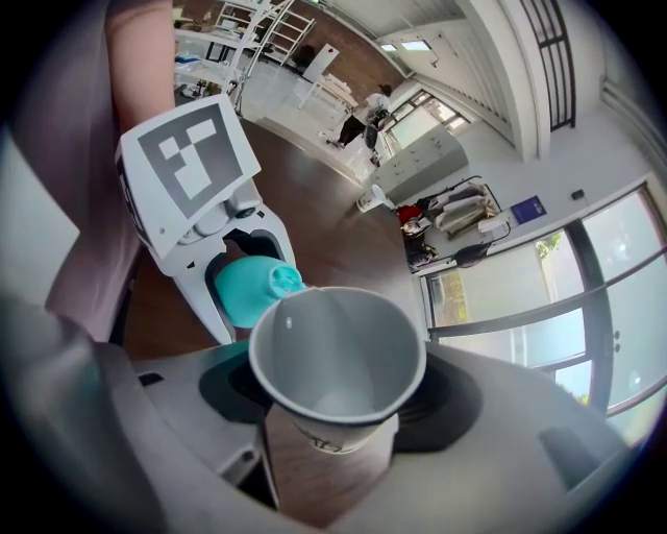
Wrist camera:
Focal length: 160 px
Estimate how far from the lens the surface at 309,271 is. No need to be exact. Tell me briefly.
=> Estimated at 0.4 meters.
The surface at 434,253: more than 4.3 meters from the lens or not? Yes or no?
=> no
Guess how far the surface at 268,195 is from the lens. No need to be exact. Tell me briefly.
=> It's roughly 0.3 meters from the lens.
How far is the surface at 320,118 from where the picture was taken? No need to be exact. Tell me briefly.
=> 3.0 meters or so.
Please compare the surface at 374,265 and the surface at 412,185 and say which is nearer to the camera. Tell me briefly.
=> It looks like the surface at 374,265 is nearer.
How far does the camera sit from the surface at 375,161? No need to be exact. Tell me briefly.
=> Somewhere near 3.8 meters.
